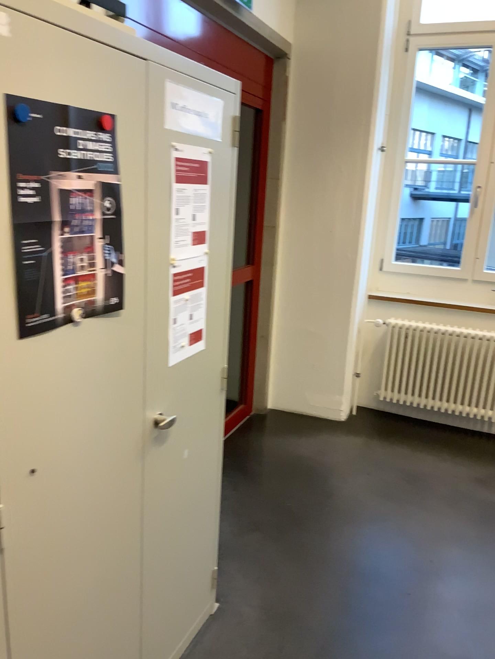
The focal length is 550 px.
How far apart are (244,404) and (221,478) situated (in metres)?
0.86

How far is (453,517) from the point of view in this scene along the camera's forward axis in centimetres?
283

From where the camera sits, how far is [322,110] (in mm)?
3508

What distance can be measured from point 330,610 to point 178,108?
6.23 ft

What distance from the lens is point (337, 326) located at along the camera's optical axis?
3781 millimetres

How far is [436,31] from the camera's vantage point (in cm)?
364

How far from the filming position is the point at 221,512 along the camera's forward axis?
2729 mm

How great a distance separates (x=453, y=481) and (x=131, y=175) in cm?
276

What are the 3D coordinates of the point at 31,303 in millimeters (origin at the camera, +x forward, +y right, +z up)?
(1021, -401, 34)

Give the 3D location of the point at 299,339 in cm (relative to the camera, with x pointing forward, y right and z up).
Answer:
(390, 37, -12)

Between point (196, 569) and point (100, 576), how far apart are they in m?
0.61

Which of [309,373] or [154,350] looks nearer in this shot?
[154,350]

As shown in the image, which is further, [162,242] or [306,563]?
[306,563]

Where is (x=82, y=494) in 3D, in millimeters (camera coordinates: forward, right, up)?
(1239, -370, -389)

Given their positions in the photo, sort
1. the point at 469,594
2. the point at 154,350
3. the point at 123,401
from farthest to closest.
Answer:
1. the point at 469,594
2. the point at 154,350
3. the point at 123,401

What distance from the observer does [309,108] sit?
11.6 ft

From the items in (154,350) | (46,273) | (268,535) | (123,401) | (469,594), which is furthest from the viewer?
(268,535)

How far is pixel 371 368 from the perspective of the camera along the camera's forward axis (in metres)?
4.03

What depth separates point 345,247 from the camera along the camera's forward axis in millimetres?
3654

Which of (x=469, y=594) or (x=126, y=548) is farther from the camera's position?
(x=469, y=594)

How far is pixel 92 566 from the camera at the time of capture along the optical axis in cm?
132

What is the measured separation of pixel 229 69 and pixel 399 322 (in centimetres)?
204

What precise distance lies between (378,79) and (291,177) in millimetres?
791
